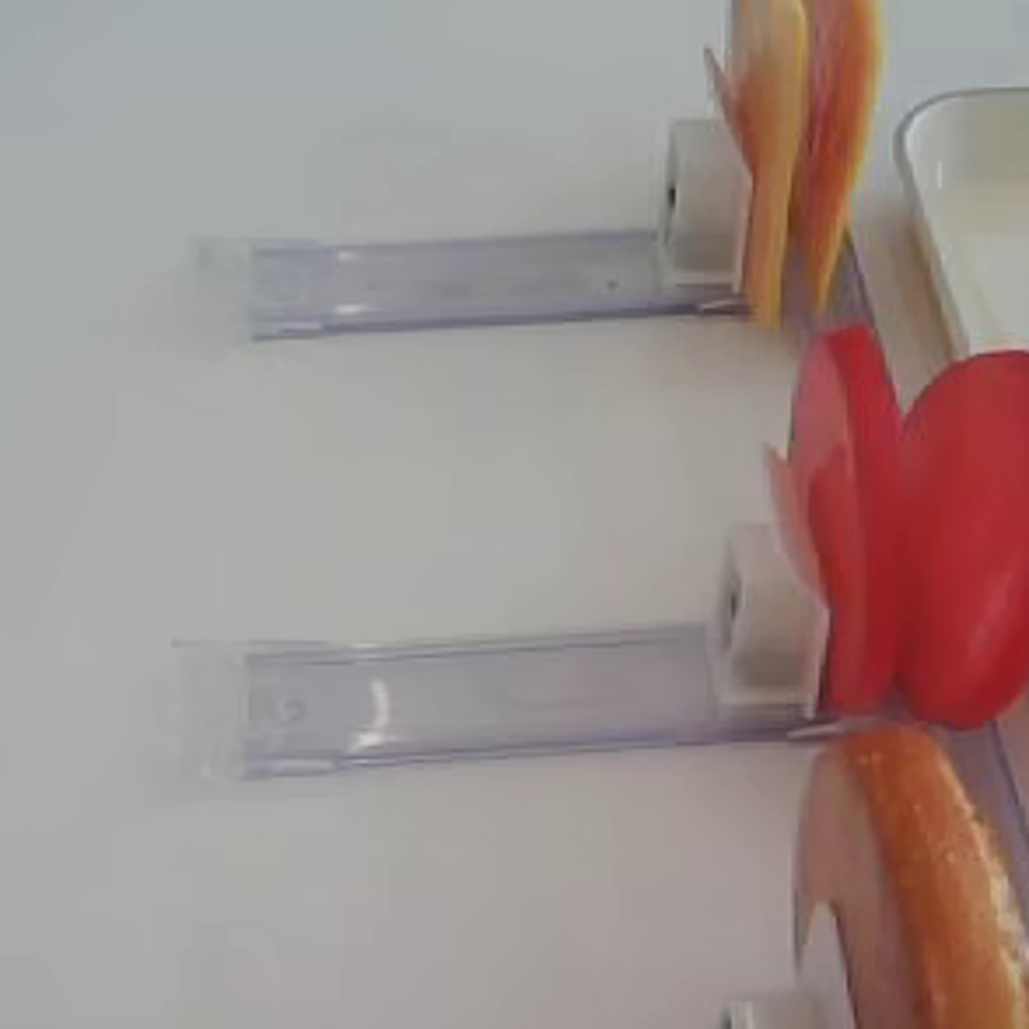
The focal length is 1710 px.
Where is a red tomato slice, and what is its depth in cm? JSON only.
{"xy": [995, 432], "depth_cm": 34.2}
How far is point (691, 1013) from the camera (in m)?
0.349
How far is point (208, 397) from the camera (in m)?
0.453
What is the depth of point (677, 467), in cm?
44.1
